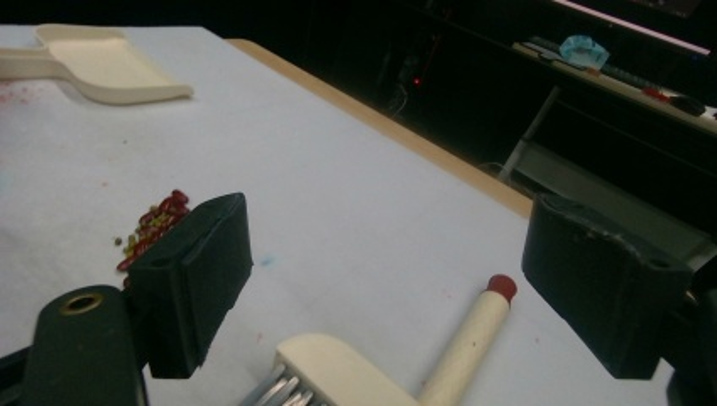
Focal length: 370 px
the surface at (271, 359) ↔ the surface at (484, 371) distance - 0.14 m
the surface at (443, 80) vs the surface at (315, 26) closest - The surface at (315, 26)
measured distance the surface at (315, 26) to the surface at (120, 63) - 1.21 m
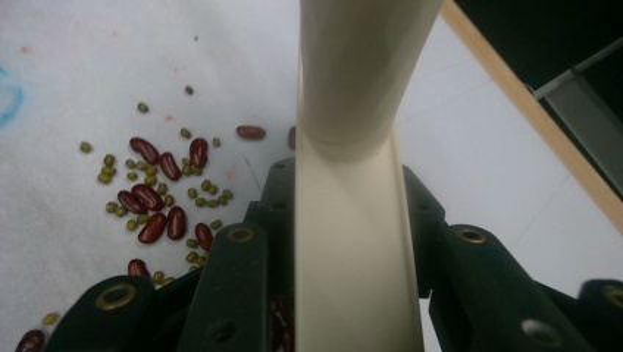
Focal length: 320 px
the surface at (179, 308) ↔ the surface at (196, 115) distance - 0.13 m
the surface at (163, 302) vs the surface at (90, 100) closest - The surface at (163, 302)
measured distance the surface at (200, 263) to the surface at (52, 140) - 0.09 m
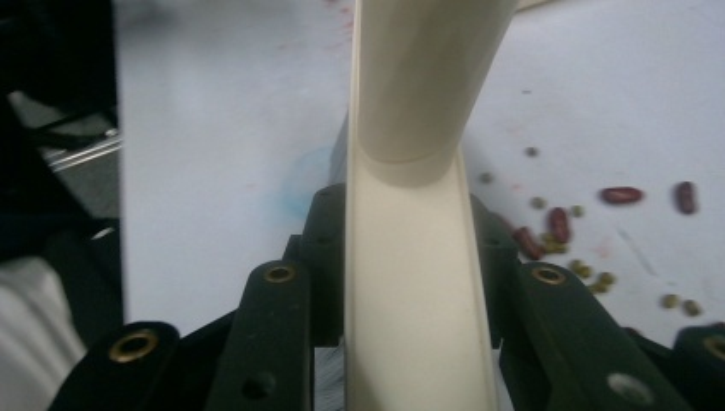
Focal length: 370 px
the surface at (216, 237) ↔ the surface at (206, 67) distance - 0.13 m
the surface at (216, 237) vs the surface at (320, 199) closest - The surface at (320, 199)
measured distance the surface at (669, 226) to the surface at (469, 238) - 0.13 m
